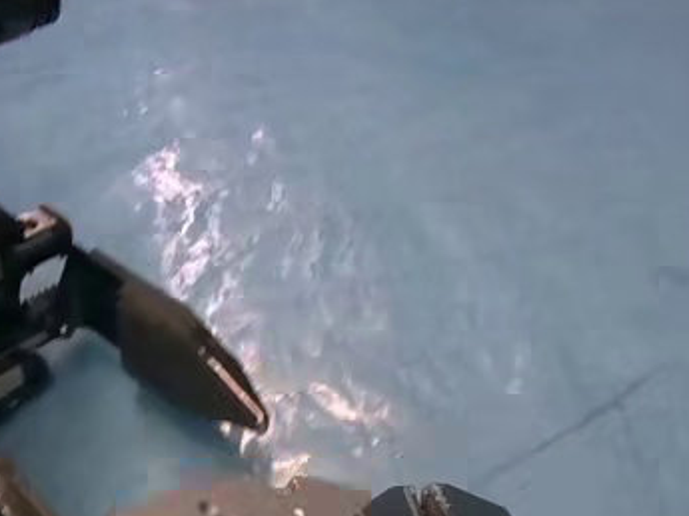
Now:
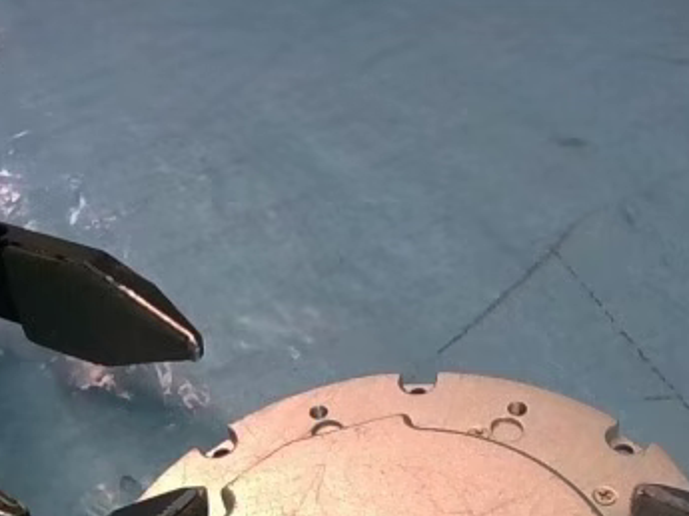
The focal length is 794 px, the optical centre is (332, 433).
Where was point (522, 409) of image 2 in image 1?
out of view
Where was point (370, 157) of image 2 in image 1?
[478, 247]
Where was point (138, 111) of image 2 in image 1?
[277, 137]
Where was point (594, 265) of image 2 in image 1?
[653, 426]
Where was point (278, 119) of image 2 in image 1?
[404, 180]
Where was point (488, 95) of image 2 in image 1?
[610, 206]
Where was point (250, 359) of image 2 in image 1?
[314, 435]
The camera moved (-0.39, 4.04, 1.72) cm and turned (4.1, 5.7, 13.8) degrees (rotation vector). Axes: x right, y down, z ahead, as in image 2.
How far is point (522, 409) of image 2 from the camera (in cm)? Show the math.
In image 1: out of view, so can't triangulate
Depth by eye ≈ 12.3 cm
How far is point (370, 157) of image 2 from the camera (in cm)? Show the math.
In image 1: (478, 247)
Lens distortion: small
Without the rotation = (478, 247) rotated by (-4.1, -5.7, -13.8) degrees = (356, 288)
Disparity in y = 288 - 157 = 131 px
Pixels from centre = 288 - 433 = -145 px
Depth = (focal length · move down - pixels from centre · move ahead) / disparity = (794 · 4.04 - (-145) · 1.72) / 131 = (3207.76 - (-249.4)) / 131 = 3457.16 / 131 = 26.4 cm
